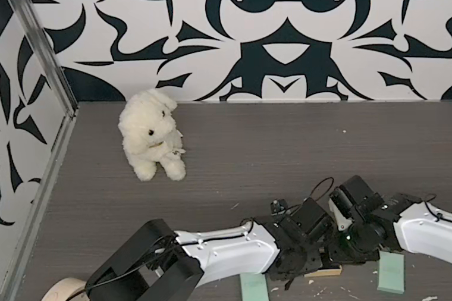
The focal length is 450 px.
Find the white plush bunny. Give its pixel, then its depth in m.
(150, 137), 0.941 m
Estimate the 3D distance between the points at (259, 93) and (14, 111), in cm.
60.2
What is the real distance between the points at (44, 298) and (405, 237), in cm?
60.5
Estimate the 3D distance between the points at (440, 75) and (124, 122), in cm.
82.7
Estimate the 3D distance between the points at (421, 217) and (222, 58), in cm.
70.6
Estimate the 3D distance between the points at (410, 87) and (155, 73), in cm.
69.4
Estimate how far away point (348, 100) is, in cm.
127.3
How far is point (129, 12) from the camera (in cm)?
105.7
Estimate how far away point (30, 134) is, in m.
1.086
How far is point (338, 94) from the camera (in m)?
1.262
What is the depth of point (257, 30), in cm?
109.6
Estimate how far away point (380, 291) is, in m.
0.901
